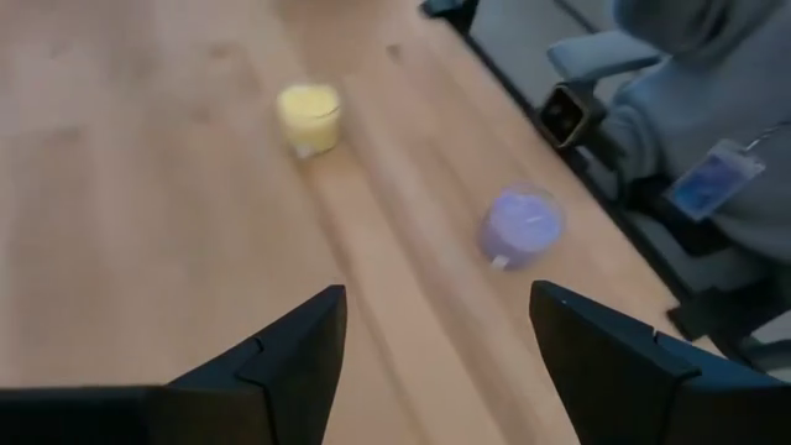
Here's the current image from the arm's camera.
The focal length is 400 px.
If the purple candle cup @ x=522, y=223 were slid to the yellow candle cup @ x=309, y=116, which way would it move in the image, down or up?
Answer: Up.
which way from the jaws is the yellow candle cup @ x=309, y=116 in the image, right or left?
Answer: Left.
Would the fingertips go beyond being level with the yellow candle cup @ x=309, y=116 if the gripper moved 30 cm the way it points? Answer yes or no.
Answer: Yes.
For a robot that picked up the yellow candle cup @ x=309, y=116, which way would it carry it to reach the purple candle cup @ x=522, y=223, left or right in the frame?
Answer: Right.
